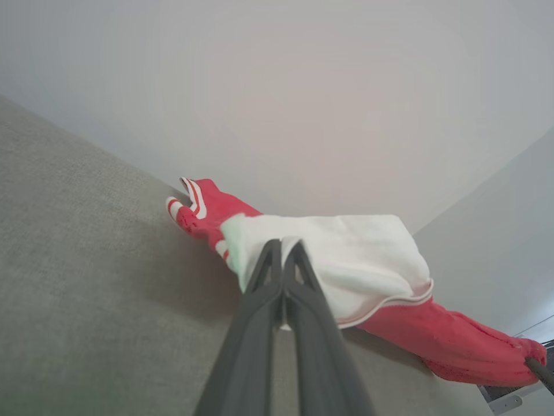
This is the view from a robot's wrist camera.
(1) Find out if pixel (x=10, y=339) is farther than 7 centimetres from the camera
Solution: Yes.
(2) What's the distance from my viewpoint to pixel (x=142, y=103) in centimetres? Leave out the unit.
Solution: 41.0
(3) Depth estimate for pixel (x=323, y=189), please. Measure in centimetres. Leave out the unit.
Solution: 53.6
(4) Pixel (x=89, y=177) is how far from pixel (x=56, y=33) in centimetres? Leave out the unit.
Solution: 25.9
